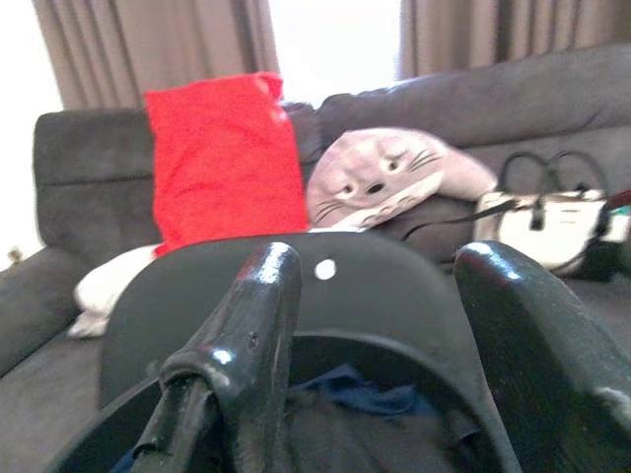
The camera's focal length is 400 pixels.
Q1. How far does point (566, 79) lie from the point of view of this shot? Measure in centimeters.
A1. 102.3 centimeters

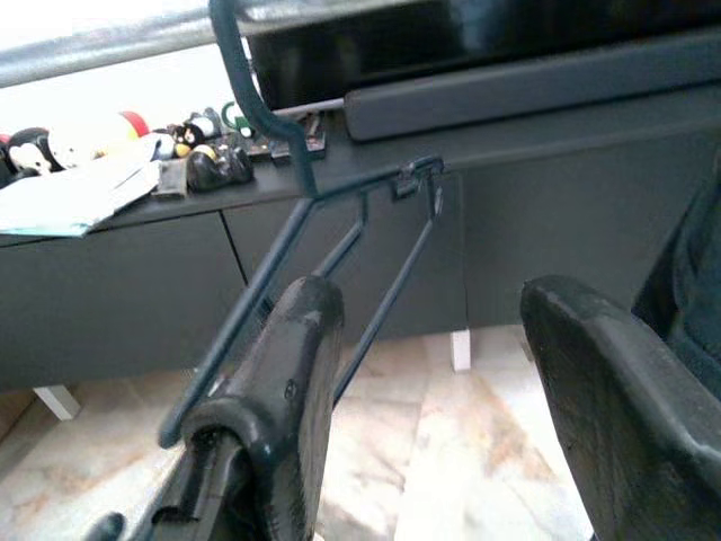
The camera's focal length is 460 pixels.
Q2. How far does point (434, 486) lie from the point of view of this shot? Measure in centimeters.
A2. 85.5 centimeters

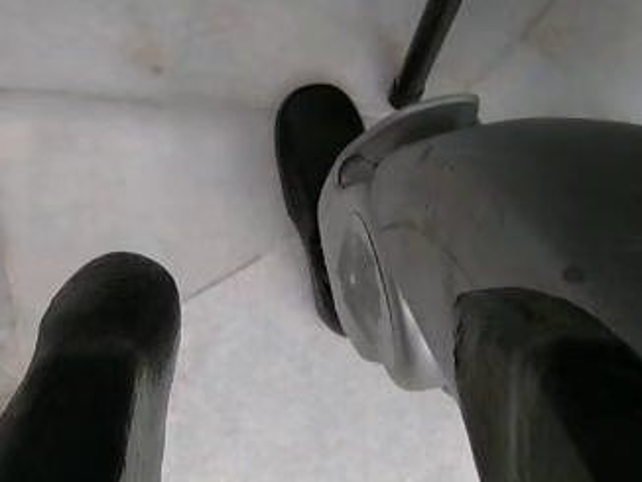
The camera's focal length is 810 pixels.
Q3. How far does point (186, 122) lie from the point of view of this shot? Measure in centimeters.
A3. 59.6 centimeters

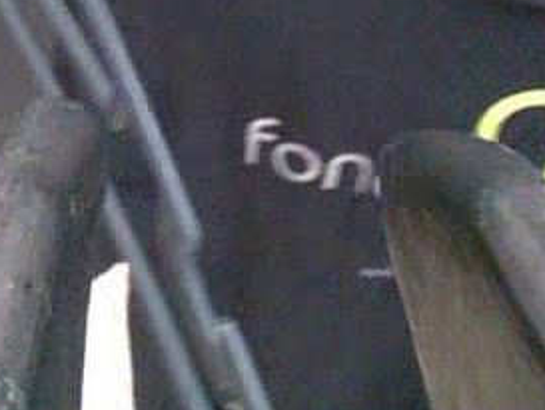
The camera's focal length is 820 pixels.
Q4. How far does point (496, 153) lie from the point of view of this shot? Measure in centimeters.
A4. 8.8 centimeters

